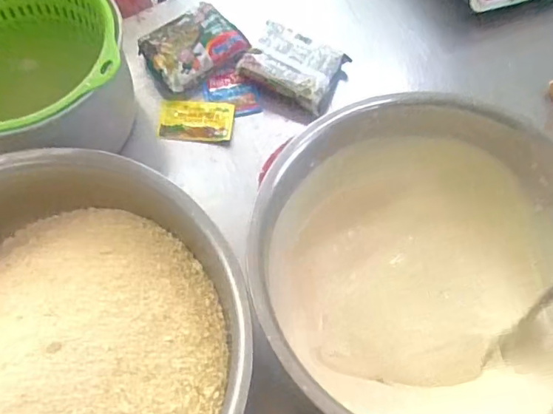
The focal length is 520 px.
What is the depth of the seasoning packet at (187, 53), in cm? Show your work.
Edge pixels: (152, 71), (228, 20)
Physical size ~ 12.5 cm
Apparent size = sqrt((228 - 152)**2 + (71 - 20)**2) = 92 px
Distance from the camera = focal length * physical size / apparent size = 520 * 12.5 / 92 = 70.7 cm
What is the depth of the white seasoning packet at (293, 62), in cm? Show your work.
Edge pixels: (252, 43), (331, 87)
Physical size ~ 12.2 cm
Apparent size = sqrt((331 - 252)**2 + (87 - 43)**2) = 90 px
Distance from the camera = focal length * physical size / apparent size = 520 * 12.2 / 90 = 70.5 cm
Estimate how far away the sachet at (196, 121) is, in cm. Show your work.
Edge pixels: (158, 119), (233, 123)
Physical size ~ 10.0 cm
Apparent size = sqrt((233 - 158)**2 + (123 - 119)**2) = 75 px
Distance from the camera = focal length * physical size / apparent size = 520 * 10.0 / 75 = 69.3 cm
